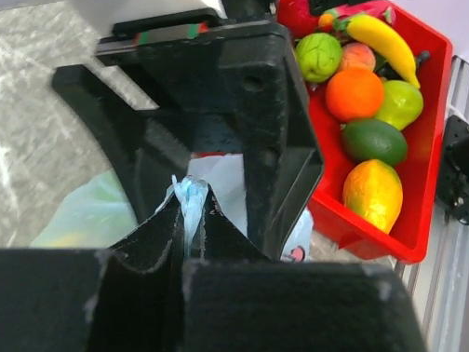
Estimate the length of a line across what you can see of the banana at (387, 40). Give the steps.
Physical span ≈ 3.7 cm
Endpoints: (379, 52), (395, 31)
Apparent span = sqrt((395 - 379)^2 + (52 - 31)^2) = 26 px
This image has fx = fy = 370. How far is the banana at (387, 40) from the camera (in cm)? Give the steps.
Depth = focal length * physical span / apparent span = 370 * 3.7 / 26 = 52.7 cm
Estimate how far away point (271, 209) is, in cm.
15.6
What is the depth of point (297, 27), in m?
0.535
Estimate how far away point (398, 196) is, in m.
0.421
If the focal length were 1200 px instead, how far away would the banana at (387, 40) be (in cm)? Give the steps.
Depth = focal length * physical span / apparent span = 1200 * 3.7 / 26 = 170.8 cm
